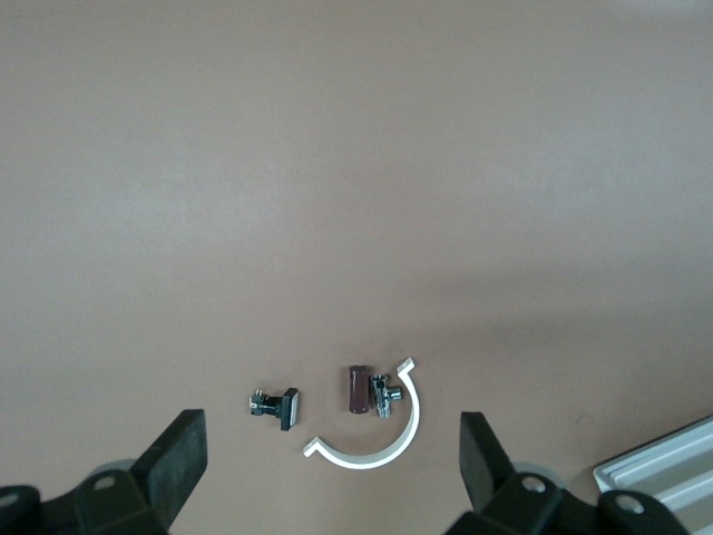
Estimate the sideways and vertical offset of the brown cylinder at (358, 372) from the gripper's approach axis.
Right: 7 millimeters; down: 111 millimeters.
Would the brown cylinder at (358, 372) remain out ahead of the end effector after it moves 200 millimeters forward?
Yes.
